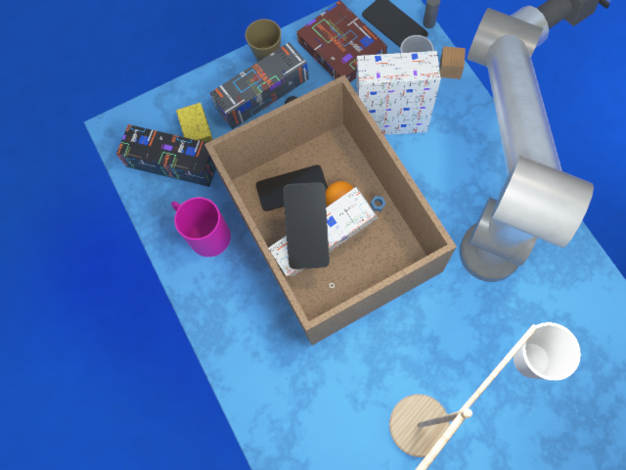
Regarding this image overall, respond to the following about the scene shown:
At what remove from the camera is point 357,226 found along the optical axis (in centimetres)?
115.3

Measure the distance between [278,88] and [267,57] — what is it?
70 millimetres

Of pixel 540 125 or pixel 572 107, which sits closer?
pixel 540 125

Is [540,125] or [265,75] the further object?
[265,75]

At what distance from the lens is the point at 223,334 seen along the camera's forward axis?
4.028 ft

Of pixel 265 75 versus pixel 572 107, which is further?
pixel 572 107

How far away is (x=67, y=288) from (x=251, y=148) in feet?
3.23

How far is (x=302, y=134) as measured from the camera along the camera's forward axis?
130.6 cm

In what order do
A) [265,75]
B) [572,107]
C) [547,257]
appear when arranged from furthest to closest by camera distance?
[572,107]
[265,75]
[547,257]

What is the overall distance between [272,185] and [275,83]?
0.22 metres

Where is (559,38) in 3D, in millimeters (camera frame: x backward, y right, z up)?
(-2119, 854, 679)

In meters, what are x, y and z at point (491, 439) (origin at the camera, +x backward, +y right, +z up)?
(-1.137, 0.330, -0.377)

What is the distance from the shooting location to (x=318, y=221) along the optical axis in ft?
3.77

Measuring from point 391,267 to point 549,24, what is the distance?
0.53 m

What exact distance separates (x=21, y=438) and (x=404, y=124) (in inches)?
54.70

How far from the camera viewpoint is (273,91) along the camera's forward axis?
134.6cm

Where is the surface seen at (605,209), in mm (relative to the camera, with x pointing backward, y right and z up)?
(-1916, 920, 81)

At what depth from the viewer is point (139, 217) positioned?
131.5cm

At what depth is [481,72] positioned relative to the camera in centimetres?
209.3

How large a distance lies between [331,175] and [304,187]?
7.51 inches

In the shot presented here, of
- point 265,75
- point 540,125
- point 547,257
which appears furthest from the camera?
point 265,75

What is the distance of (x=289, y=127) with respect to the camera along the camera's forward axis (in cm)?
125.2

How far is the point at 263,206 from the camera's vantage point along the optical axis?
4.253ft
